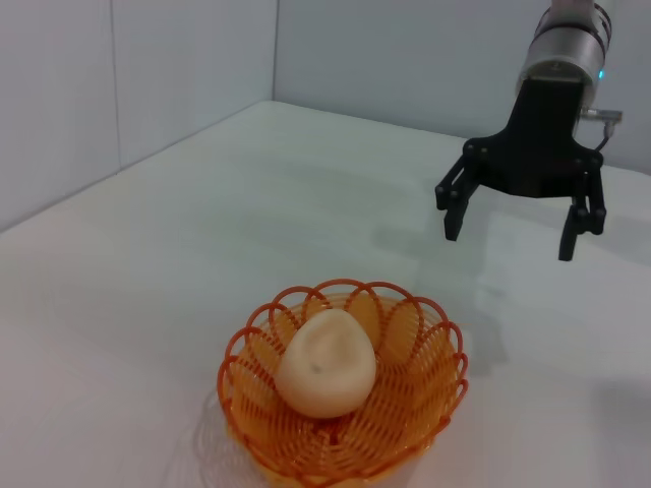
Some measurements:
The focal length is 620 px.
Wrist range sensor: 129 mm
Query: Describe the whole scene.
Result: An orange basket with a looped, scalloped rim stands on a plain white surface and holds one smooth, cream-coloured lump. At the upper right, a robot arm with a black two-fingered gripper hangs above the surface with its fingers apart. Pale, plain walls enclose the back and left side.
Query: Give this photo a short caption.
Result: Robot gripper near an orange basket
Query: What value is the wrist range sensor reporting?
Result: 129 mm
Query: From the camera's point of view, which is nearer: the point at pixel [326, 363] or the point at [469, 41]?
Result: The point at pixel [326, 363]
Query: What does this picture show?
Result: A woven orange basket holding a pale, rounded object sits on a white surface, with a black robot gripper raised behind it.
